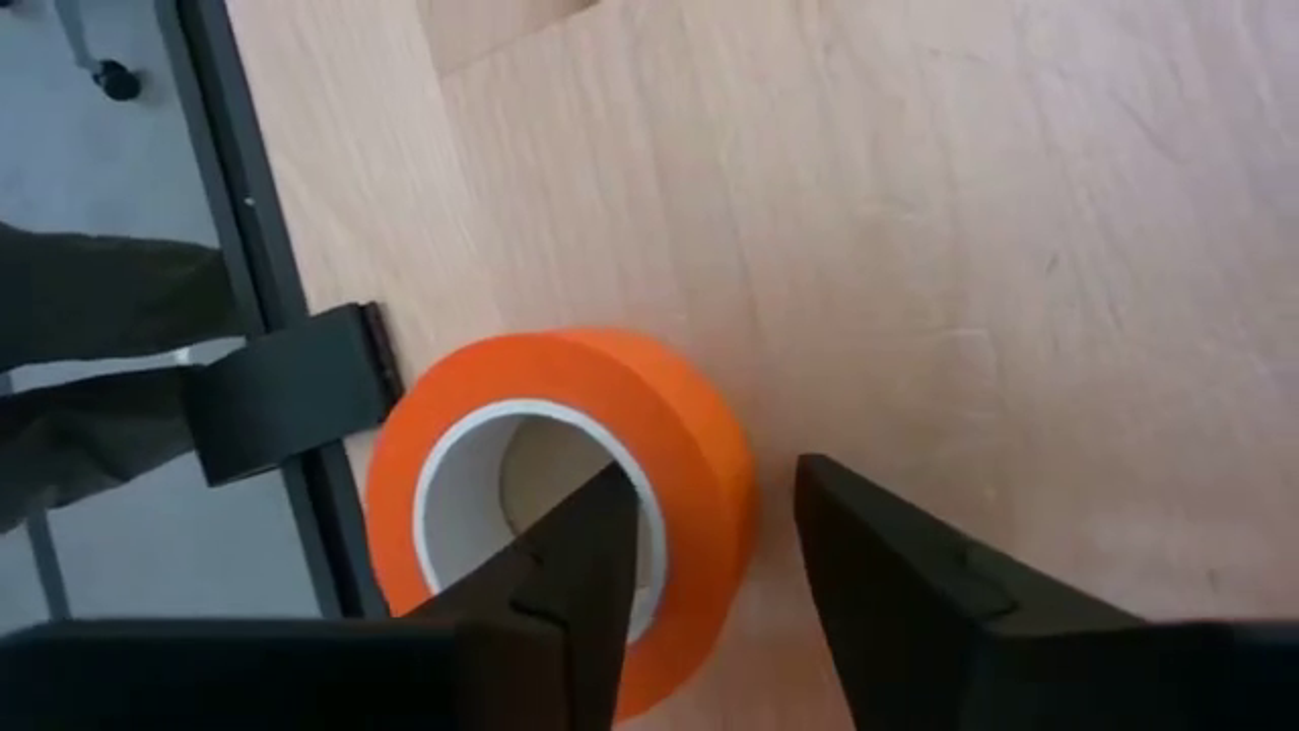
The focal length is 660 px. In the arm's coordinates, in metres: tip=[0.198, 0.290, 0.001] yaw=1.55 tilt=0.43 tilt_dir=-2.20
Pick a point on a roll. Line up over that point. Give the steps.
Roll: at (597, 378)
Spot straight below the gripper: (716, 482)
Error right in the image: about -0.011 m
Error up in the image: about 0.019 m
Image right, in the arm's axes = (cos(yaw), sin(yaw)) = (cos(1.55), sin(1.55)) = (0.021, 1.000)
Image up, in the arm's axes = (-sin(yaw), cos(yaw)) = (-1.000, 0.021)
Move = error right * image right + error up * image up = -0.011 * (0.021, 1.000) + 0.019 * (-1.000, 0.021) = (-0.019, -0.011) m
New position = tip + move = (0.198, 0.290) + (-0.019, -0.011) = (0.179, 0.279) m
Distance to move = sqrt((-0.019)^2 + (-0.011)^2) = 0.022 m
Already lined up (within 0.02 m)? 0.022 >= 0.02, so no
